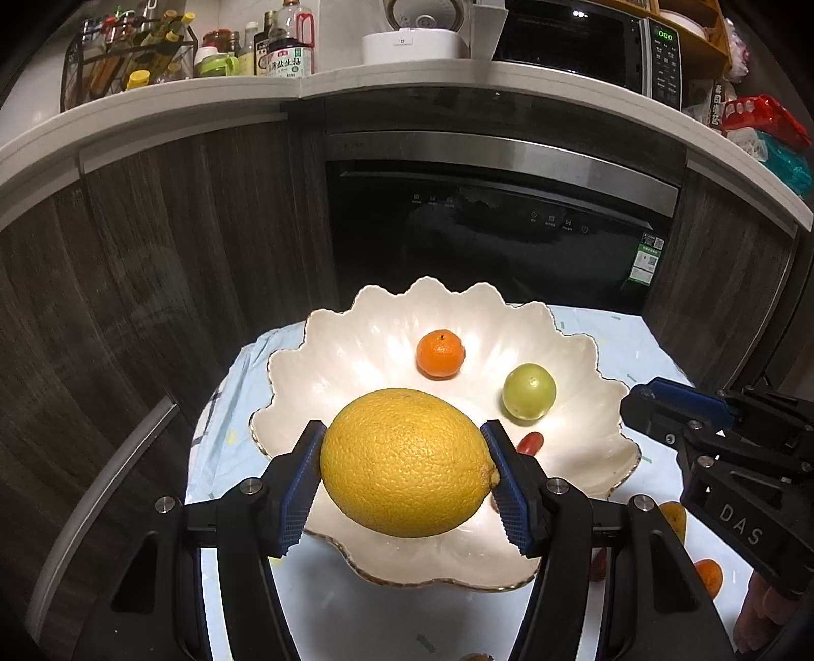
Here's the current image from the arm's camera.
[INFO] the lemon near (405, 464) distance to camera: 0.083 m
[INFO] farther item, the tangerine near (439, 352) vs the green plum: The tangerine
[INFO] gripper opening for the tangerine near (439, 352): 0.046 m
